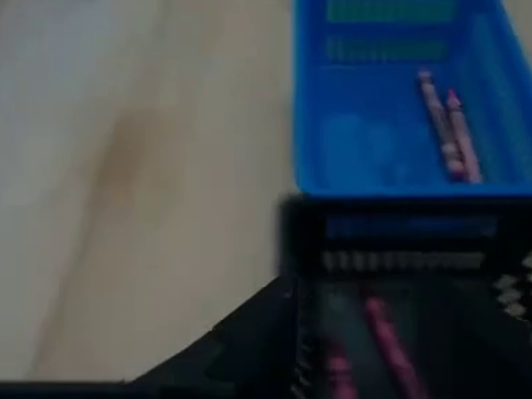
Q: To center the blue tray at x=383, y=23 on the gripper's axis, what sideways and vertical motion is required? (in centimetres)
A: It's 2.5 centimetres right and 7.6 centimetres up in the gripper's frame.
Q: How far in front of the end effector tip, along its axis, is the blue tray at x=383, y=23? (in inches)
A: That'd be 7.7 inches.
